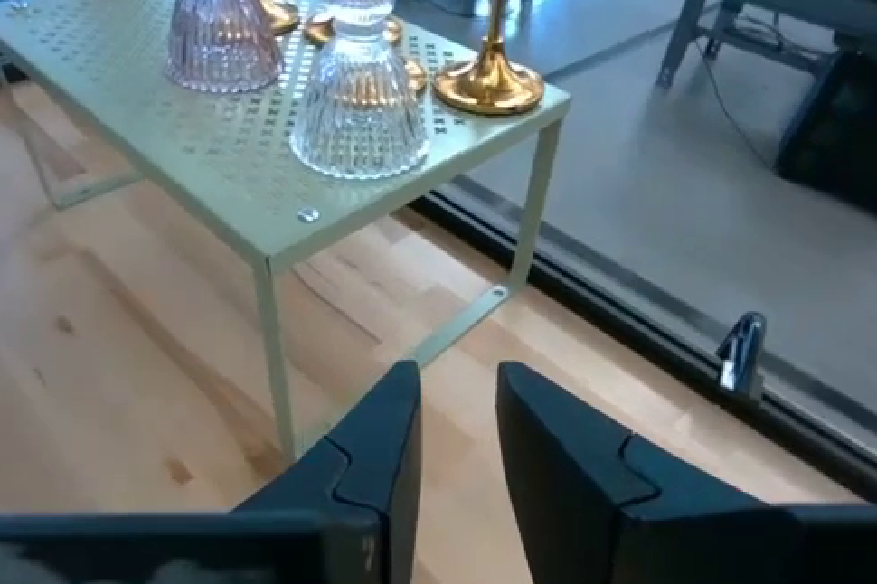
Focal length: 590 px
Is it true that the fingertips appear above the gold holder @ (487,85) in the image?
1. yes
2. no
2

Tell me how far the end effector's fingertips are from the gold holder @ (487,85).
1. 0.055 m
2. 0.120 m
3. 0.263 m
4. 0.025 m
3

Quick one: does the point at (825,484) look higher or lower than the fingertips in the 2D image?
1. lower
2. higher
1

